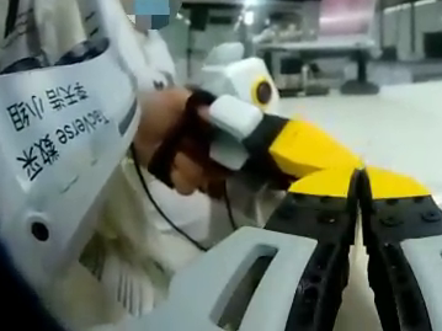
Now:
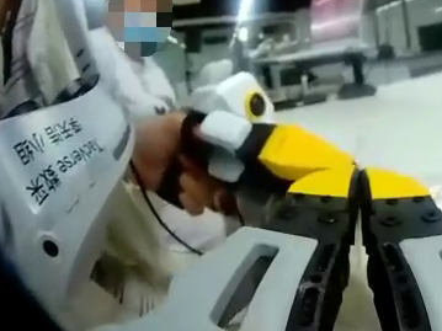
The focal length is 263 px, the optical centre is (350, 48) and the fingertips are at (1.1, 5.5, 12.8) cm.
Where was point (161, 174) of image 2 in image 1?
[156, 149]
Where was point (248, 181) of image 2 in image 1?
[248, 169]
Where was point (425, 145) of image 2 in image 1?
[429, 151]
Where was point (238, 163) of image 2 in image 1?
[243, 150]
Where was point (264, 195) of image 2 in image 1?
[258, 182]
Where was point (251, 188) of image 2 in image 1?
[249, 175]
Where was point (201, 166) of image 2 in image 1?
[202, 149]
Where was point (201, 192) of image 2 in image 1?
[195, 173]
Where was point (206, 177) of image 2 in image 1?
[204, 160]
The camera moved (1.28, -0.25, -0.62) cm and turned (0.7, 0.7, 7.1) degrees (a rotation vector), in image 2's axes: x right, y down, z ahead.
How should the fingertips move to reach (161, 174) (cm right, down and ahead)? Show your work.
In image 1: (156, 149)
Lens distortion: too large to triangulate
Depth by eye ≈ 14.6 cm
Right of the camera ≈ -14.6 cm
Down from the camera ≈ 9.8 cm
Offset = (right, down, depth) - fingertips = (-14.6, 9.8, 14.6) - (1.1, 5.5, 12.8) = (-15.7, 4.3, 1.8) cm
Is that point where the fingertips would close? no
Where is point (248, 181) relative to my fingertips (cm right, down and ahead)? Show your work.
In image 1: (248, 169)
Lens distortion: too large to triangulate
Depth by eye ≈ 13.7 cm
Right of the camera ≈ -6.3 cm
Down from the camera ≈ 8.2 cm
Offset = (right, down, depth) - fingertips = (-6.3, 8.2, 13.7) - (1.1, 5.5, 12.8) = (-7.4, 2.7, 0.9) cm
Is that point where the fingertips would close? no
